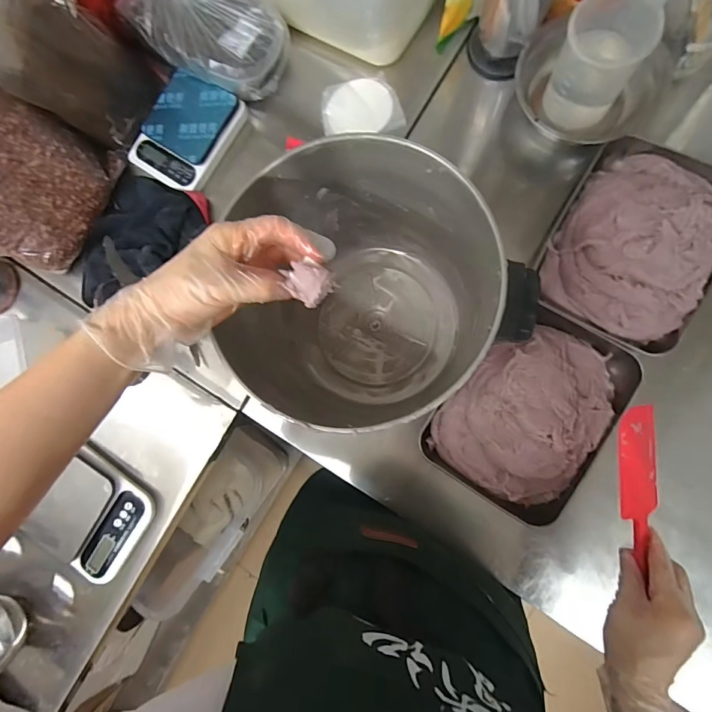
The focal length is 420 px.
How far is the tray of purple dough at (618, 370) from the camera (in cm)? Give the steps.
Endpoints: (584, 327), (479, 493)
Physical size ≈ 25.1 cm
Size in pixels = √((584 - 479)² + (493 - 327)²) = 196 px
Depth = focal length · physical size / size in pixels = 420 · 25.1 / 196 = 53.8 cm
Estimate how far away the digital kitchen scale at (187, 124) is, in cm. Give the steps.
Endpoints: (218, 86), (161, 183)
Physical size ≈ 17.9 cm
Size in pixels = √((218 - 161)² + (183 - 86)²) = 113 px
Depth = focal length · physical size / size in pixels = 420 · 17.9 / 113 = 66.5 cm
